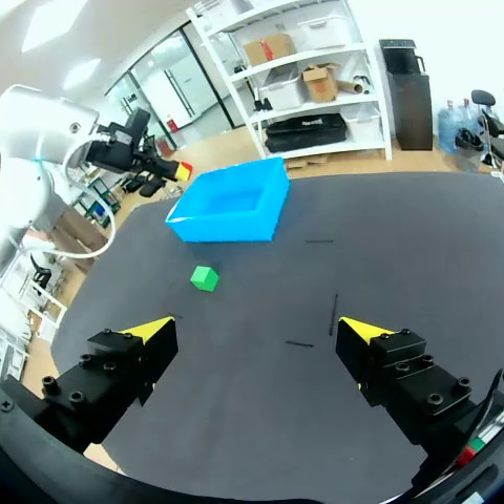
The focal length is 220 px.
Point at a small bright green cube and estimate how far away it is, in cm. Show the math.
Pixel: (205, 278)
Edges: (193, 272), (217, 284)
Apparent size = √((217 − 193)² + (284 − 272)²) = 27 px
Actual size ≈ 4.4 cm
Distance = focal length × actual size ÷ apparent size = 220 × 4.4 ÷ 27 = 35.9 cm
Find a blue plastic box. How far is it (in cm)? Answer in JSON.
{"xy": [232, 204], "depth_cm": 50.3}
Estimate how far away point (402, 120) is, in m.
1.305
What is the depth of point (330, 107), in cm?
167.3
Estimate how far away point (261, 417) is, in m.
0.203
